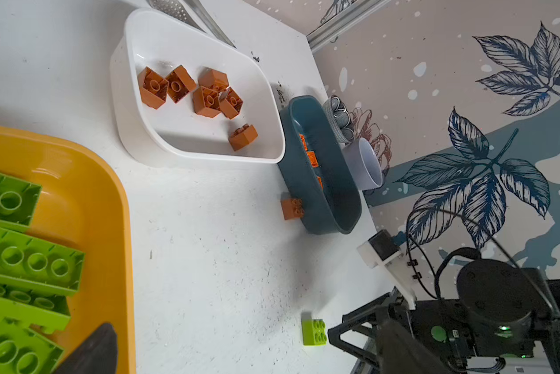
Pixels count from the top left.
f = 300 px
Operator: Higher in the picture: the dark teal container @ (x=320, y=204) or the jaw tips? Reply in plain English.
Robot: In the picture, the dark teal container @ (x=320, y=204) appears higher than the jaw tips.
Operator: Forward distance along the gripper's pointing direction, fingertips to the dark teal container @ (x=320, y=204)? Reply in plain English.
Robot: Approx. 353 mm.
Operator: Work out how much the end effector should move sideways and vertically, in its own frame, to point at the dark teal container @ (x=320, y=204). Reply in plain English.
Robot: It's 129 mm to the right and 191 mm down in the gripper's frame.
